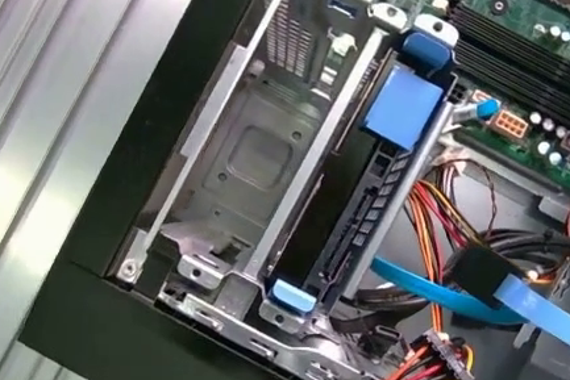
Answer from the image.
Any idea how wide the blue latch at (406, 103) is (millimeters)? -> 22 millimetres
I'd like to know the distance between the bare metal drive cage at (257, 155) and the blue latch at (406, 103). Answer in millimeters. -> 170 millimetres
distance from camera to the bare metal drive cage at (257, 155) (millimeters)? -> 357 millimetres
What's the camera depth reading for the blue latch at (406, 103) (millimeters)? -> 197 millimetres
